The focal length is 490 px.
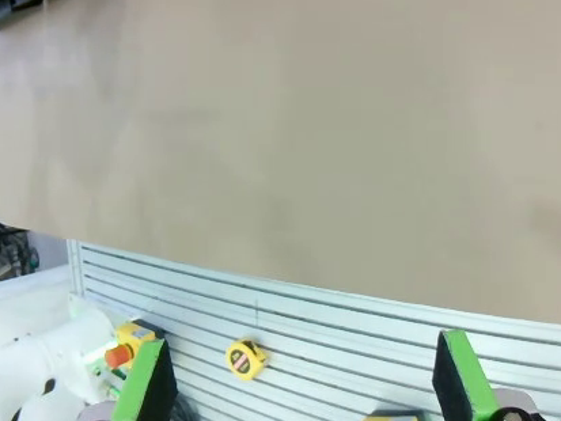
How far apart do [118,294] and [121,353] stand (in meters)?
0.145

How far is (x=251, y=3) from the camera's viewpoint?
46.0cm

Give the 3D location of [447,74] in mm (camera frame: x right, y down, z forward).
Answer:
(131, -107, 363)

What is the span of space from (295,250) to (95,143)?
13.58 inches

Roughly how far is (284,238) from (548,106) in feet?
0.894

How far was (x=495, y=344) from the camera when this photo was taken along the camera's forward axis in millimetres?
506

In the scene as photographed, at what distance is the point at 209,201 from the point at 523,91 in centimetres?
33.8

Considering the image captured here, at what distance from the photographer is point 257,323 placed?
713mm

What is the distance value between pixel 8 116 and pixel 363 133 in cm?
70.7

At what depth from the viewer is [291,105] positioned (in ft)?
1.487

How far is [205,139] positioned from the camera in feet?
1.715

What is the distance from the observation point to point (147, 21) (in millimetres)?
550

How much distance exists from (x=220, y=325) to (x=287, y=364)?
13.2cm

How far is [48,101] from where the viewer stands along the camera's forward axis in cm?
71.4

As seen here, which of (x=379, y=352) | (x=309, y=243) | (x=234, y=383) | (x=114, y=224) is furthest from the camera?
(x=234, y=383)

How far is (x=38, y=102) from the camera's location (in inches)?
28.88

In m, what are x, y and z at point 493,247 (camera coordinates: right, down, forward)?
(0.168, 0.030, 0.364)

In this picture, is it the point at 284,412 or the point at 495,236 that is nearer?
the point at 495,236

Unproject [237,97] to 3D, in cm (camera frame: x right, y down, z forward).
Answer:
(-4.4, -11.4, 48.9)

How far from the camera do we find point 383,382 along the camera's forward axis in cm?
60.1

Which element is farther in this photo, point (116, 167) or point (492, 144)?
point (116, 167)

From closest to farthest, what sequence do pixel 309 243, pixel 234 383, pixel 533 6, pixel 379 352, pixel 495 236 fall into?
pixel 533 6 → pixel 495 236 → pixel 309 243 → pixel 379 352 → pixel 234 383

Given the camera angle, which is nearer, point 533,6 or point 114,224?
point 533,6
